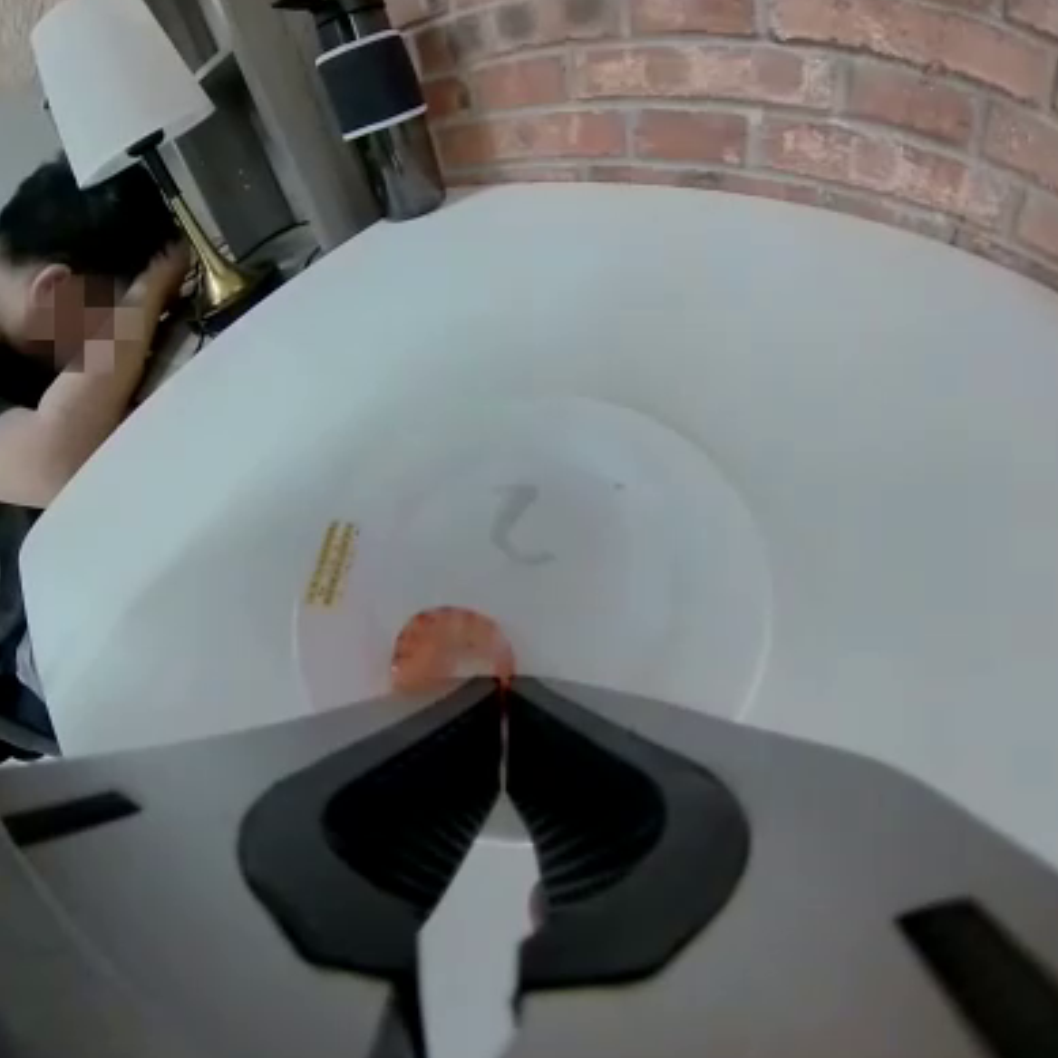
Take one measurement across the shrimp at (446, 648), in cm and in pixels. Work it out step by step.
Actual span ~ 3.6 cm
Edge pixels: (393, 651), (510, 645)
Span in pixels = sqrt((510 - 393)**2 + (651 - 645)**2) = 117 px
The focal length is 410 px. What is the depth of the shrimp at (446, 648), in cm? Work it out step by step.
Depth = focal length * actual span / span in pixels = 410 * 3.6 / 117 = 12.6 cm
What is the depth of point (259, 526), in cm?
16.7
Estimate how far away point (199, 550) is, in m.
0.165
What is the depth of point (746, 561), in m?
0.110
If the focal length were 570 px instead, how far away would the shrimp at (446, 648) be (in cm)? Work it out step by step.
Depth = focal length * actual span / span in pixels = 570 * 3.6 / 117 = 17.5 cm
